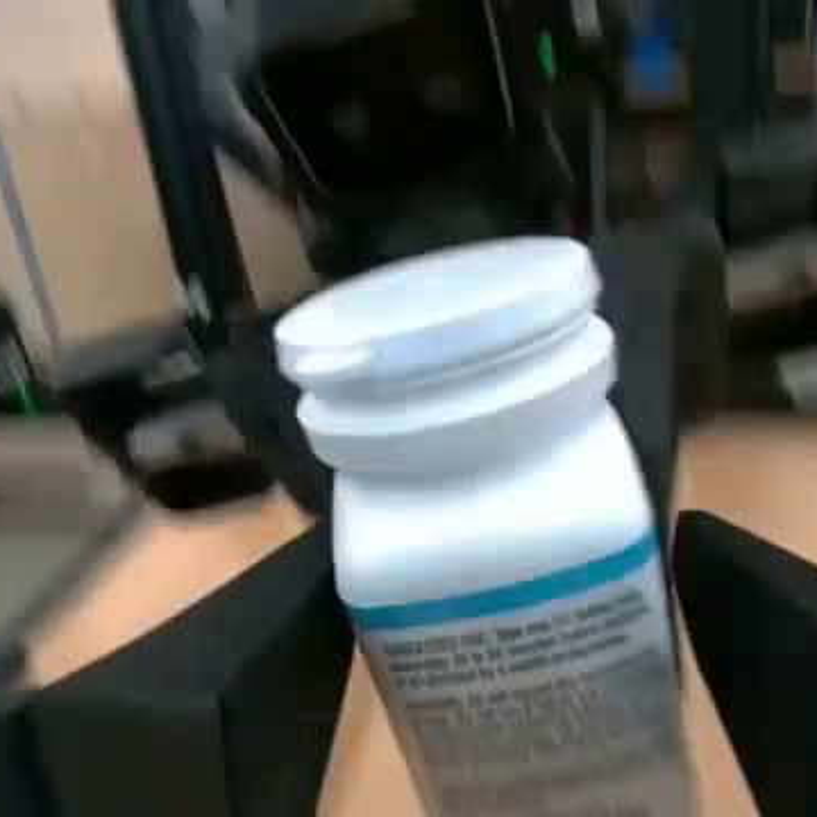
How much lateral travel brings the tool tip in line with the bottle near (498, 566)?
0.005 m to the left
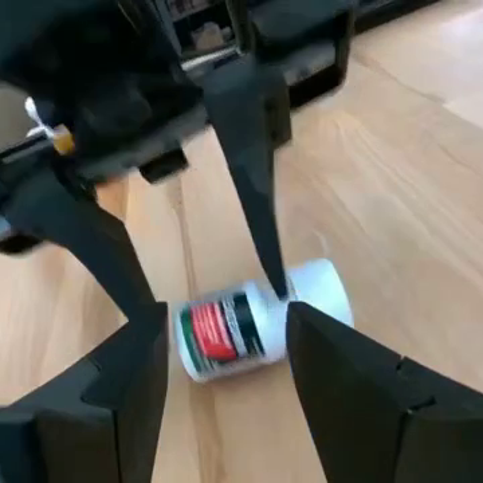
How much lateral travel brings the tool tip in line with the bottle near (238, 326)?
0.010 m to the right
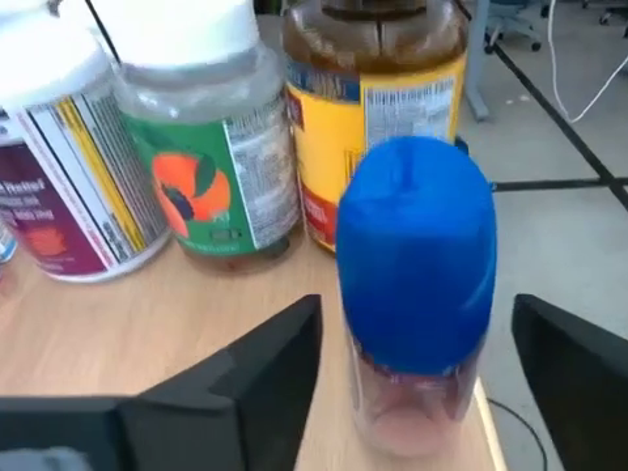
How much lateral travel brings the tool tip in line with the blue-capped bottle near (414, 263)?
0.003 m to the left
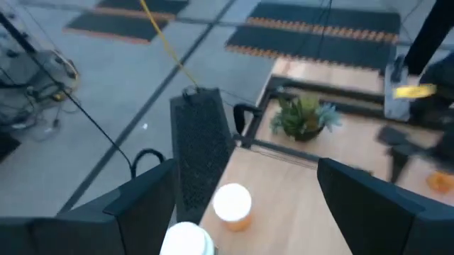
How much lateral travel brings the tool tip in line with the standing orange bottle near (232, 205)?
0.007 m to the left
